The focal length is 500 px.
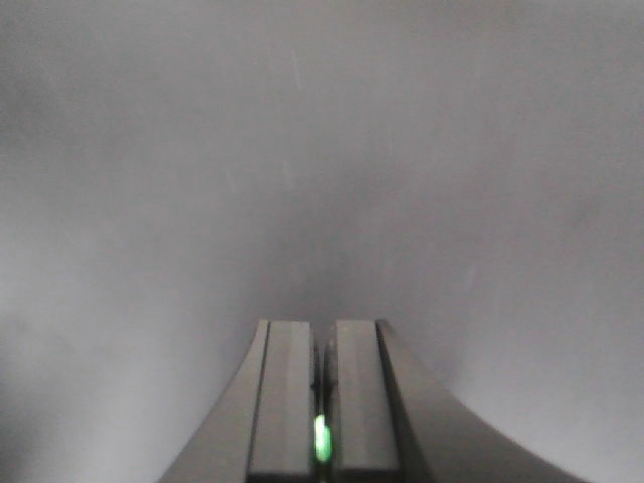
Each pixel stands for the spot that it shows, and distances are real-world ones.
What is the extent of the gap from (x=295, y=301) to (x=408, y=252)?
8.0cm

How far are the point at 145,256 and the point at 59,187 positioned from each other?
103 mm

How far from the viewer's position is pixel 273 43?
429mm

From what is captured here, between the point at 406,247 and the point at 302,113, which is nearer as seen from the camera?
the point at 406,247

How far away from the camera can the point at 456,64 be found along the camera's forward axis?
1.281 ft

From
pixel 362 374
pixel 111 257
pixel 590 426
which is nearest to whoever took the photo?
pixel 362 374

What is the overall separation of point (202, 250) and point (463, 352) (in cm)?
18.4

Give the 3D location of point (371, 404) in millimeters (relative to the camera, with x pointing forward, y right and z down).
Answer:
(88, 9, 31)

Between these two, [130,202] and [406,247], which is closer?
[406,247]

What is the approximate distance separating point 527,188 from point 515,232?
0.112ft

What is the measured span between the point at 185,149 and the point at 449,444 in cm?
35.7

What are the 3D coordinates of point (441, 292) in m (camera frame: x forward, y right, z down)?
(0.310, 0.075, 0.042)

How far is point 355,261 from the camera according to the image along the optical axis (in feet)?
1.076

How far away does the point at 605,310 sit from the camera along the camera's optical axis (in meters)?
0.292

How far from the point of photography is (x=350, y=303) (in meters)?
0.315

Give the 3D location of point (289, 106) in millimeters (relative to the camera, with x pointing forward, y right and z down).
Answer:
(396, -26, -95)

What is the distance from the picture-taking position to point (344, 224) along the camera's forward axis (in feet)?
1.119

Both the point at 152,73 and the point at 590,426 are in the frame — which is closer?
the point at 590,426

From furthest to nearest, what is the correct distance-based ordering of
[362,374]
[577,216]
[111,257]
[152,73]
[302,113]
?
[152,73], [302,113], [111,257], [577,216], [362,374]

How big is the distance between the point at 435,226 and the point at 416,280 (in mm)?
40

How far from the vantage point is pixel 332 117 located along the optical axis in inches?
15.14

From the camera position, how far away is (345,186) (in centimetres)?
35.4

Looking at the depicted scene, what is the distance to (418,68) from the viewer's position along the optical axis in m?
0.394
